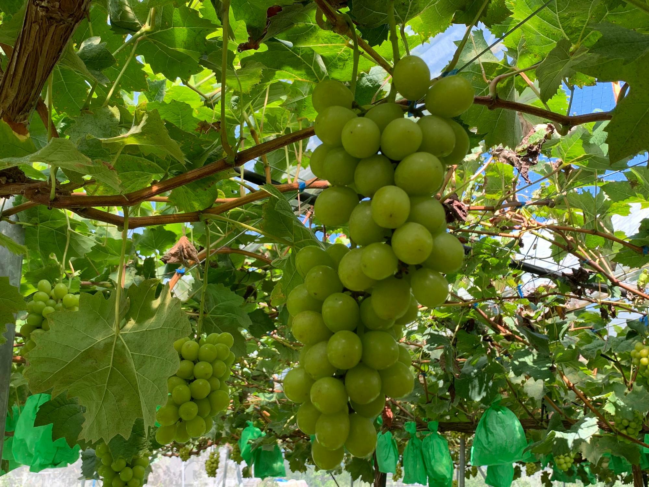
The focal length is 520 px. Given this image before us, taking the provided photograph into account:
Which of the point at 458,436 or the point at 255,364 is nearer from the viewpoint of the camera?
the point at 255,364

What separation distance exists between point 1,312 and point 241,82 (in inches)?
32.0

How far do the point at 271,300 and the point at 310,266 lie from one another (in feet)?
2.22

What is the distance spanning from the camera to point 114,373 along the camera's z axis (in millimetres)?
1030

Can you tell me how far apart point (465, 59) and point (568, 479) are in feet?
21.1

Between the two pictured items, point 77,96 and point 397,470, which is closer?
point 77,96

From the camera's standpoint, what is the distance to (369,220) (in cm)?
59

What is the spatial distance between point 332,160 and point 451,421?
5501 millimetres

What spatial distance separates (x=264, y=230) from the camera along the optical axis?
1183 mm

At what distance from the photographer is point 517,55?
1.40 metres

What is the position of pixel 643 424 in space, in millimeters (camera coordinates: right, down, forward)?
(2332, 1319, 3799)

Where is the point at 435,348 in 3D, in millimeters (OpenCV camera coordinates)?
(711, 670, 3316)

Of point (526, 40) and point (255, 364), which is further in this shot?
point (255, 364)

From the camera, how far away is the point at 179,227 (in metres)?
2.50

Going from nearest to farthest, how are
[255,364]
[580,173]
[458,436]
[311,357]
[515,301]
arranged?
[311,357] → [580,173] → [515,301] → [255,364] → [458,436]

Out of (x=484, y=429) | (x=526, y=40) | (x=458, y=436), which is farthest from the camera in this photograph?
(x=458, y=436)

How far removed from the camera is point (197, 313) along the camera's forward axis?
2145 millimetres

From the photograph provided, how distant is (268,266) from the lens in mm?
2559

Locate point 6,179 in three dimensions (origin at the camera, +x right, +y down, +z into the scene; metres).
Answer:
(-0.56, -0.11, 0.91)

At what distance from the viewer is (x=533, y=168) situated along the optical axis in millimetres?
2418

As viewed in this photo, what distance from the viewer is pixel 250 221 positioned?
176cm

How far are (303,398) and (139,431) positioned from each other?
1319 millimetres

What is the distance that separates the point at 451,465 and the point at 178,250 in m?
3.79
